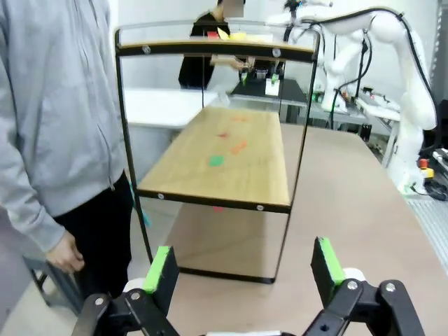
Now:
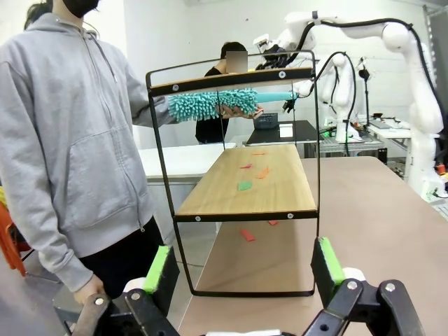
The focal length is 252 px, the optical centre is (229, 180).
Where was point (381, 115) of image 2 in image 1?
[371, 90]
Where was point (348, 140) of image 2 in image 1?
[334, 109]
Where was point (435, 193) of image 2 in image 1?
[412, 187]
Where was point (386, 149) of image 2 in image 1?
[370, 126]
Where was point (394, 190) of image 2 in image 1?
[373, 177]
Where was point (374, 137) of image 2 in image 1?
[360, 111]
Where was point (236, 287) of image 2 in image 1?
[197, 263]
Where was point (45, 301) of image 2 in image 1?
[14, 245]
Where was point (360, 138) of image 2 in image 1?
[346, 110]
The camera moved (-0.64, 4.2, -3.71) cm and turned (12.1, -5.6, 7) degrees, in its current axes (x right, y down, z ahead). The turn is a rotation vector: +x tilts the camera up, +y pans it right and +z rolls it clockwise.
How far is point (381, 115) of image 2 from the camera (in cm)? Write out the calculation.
Same point in image 1: (371, 90)
Lens distortion: too large to triangulate
Depth by eye: about 246.3 cm
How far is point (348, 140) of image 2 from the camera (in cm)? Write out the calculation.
Same point in image 1: (334, 109)
Lens distortion: too large to triangulate
Depth by eye: about 185.4 cm
